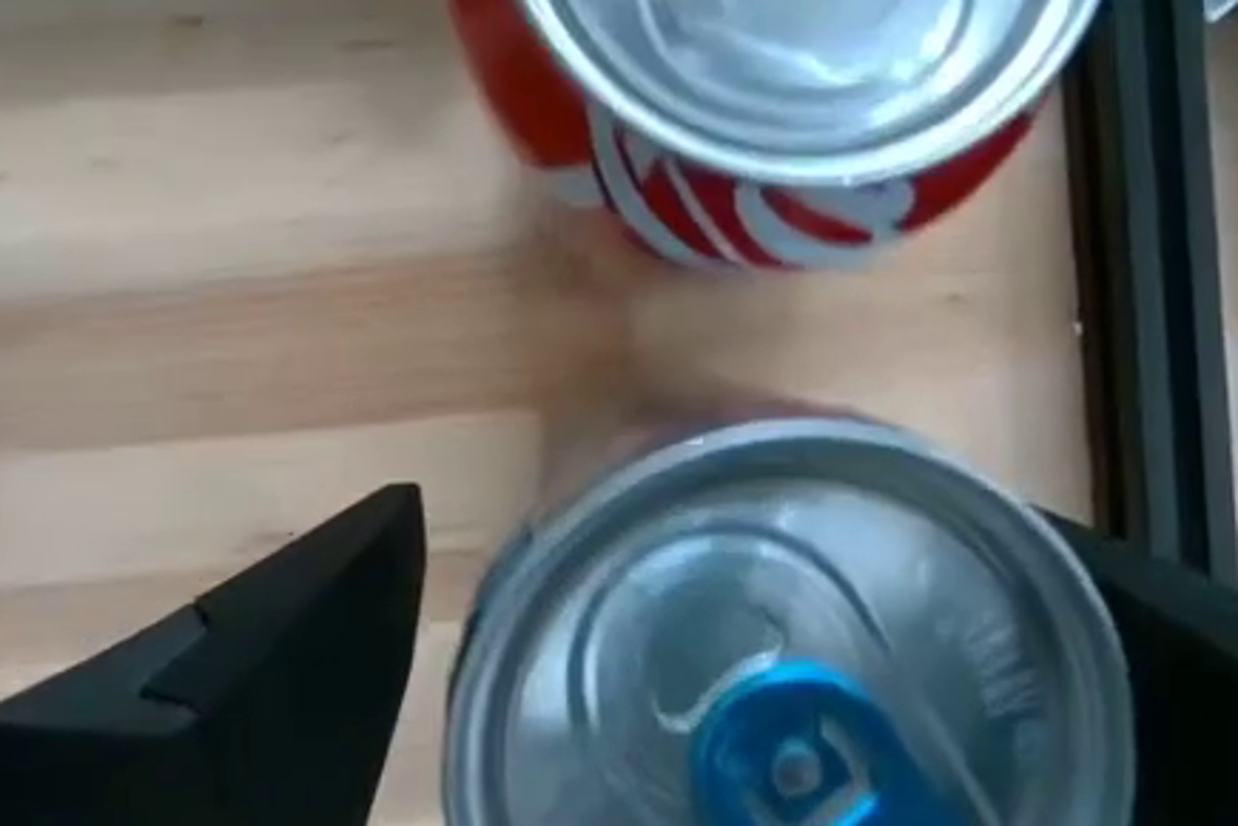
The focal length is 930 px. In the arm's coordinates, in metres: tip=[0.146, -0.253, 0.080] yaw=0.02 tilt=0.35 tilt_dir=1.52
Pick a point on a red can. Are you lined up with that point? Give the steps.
Red can: at (798, 24)
Spot straight below the gripper: (719, 523)
Gap right in the picture ≈ 0.002 m
Gap up in the picture ≈ 0.046 m
Picture right, in the arm's axes = (cos(yaw), sin(yaw)) = (cos(0.02), sin(0.02)) = (1.000, 0.020)
Picture up, in the arm's axes = (-sin(yaw), cos(yaw)) = (-0.020, 1.000)
Move = gap right * picture right + gap up * picture up = 0.002 * (1.000, 0.020) + 0.046 * (-0.020, 1.000) = (0.001, 0.046) m
Goal = tip + move = (0.146, -0.253) + (0.001, 0.046) = (0.147, -0.207) m
Distance to move = sqrt(0.001^2 + 0.046^2) = 0.046 m
Lined up (within 0.02 m)? 0.046 >= 0.02, so no
